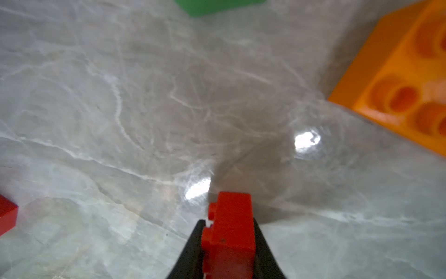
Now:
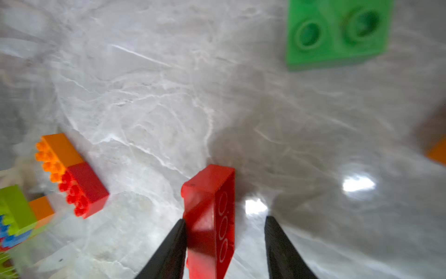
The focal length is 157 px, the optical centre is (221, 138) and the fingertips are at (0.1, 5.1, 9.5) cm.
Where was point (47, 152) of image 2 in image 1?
out of view
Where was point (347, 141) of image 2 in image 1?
[262, 95]
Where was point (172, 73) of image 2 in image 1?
[47, 30]
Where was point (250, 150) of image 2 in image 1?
[170, 121]
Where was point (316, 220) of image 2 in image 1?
[246, 182]
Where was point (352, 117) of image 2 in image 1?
[264, 69]
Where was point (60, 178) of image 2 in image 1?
out of view
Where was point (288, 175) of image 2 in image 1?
[213, 142]
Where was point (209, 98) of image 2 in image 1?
[106, 62]
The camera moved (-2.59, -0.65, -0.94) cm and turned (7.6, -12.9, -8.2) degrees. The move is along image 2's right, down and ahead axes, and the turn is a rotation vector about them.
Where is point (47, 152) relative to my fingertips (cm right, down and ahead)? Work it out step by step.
Same point in image 1: out of view, so can't triangulate
Depth by eye ≈ 18.0 cm
Right of the camera ≈ -20.1 cm
Down from the camera ≈ 1.5 cm
From the fingertips = (right, down, depth) - fingertips = (-20.1, 1.5, 18.0) - (0.1, 5.1, 9.5) = (-20.2, -3.6, 8.5) cm
Between the fingers? no
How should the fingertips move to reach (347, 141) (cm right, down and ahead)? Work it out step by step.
Same point in image 1: (262, 95)
Lens distortion: small
With the camera's turn undone = (262, 95) rotated by (-7.6, 12.9, 8.2) degrees = (306, 123)
Parallax in x = 306 - 347 = -41 px
Pixels from centre = 306 - 221 = 85 px
Depth = (focal length * move right - pixels from centre * move ahead) / parallax = (157 * (-2.59) - 85 * (-0.94)) / (-41) = (-406.63 - (-79.9)) / (-41) = -326.73 / (-41) = 8.0 cm
Right of the camera = (x - centre x) * depth / focal length = (347 - 221) * 8.0 / 157 = 6.4 cm
Down from the camera = (y - centre y) * depth / focal length = (141 - 138) * 8.0 / 157 = 0.2 cm
From the fingertips = (right, down, depth) - fingertips = (6.4, 0.2, 8.0) - (0.1, 5.1, 9.5) = (6.3, -4.9, -1.5) cm
Between the fingers? no
